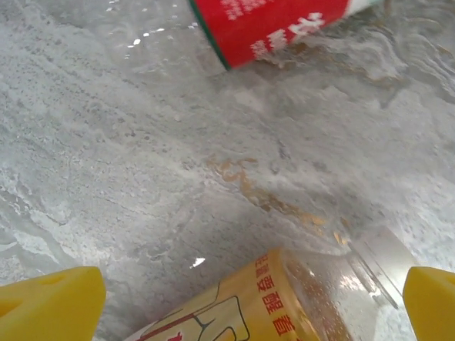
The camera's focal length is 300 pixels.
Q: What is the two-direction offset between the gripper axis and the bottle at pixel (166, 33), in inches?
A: Left 1.2 in, then up 2.7 in.
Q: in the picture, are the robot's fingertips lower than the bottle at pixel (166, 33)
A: Yes.
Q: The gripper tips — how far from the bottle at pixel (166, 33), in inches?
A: About 3.5 in.
